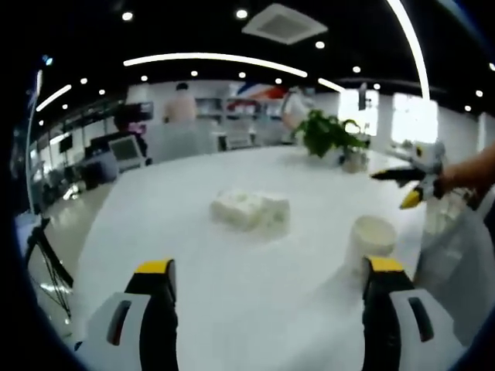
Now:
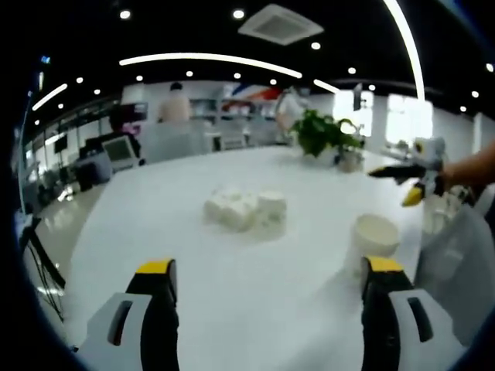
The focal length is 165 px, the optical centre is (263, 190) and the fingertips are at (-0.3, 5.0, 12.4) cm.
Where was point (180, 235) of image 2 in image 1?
[186, 234]
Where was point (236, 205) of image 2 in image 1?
[241, 205]
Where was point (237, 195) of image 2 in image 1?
[242, 195]
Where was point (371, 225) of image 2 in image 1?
[369, 226]
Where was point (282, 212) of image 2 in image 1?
[285, 212]
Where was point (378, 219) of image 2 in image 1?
[376, 221]
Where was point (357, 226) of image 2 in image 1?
[356, 227]
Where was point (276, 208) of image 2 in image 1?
[279, 208]
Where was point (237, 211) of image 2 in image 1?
[243, 211]
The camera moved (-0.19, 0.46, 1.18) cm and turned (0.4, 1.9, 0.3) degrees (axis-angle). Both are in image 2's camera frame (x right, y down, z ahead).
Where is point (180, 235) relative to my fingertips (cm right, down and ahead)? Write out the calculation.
Match in image 1: (186, 234)
Lens distortion: too large to triangulate
Estimated depth ≈ 30.4 cm
Right of the camera ≈ -17.4 cm
Down from the camera ≈ 9.4 cm
From the fingertips = (right, down, depth) - fingertips = (-17.4, 9.4, 30.4) - (-0.3, 5.0, 12.4) = (-17.1, 4.4, 18.0) cm
If I closed now, would that point be between the fingertips? no
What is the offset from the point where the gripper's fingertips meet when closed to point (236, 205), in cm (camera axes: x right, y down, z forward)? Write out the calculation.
Match in image 1: (241, 205)
Lens distortion: small
Without the rotation = (241, 205) rotated by (-0.4, -1.9, -0.3) degrees = (235, 206)
Shift in x = 235 - 236 = -1 px, too small to triangulate
Estimated depth ≈ 32.9 cm
Right of the camera ≈ -5.6 cm
Down from the camera ≈ 3.0 cm
From the fingertips = (right, down, depth) - fingertips = (-5.6, 3.0, 32.9) - (-0.3, 5.0, 12.4) = (-5.3, -2.0, 20.5) cm
If I closed now, would that point be between the fingertips? no
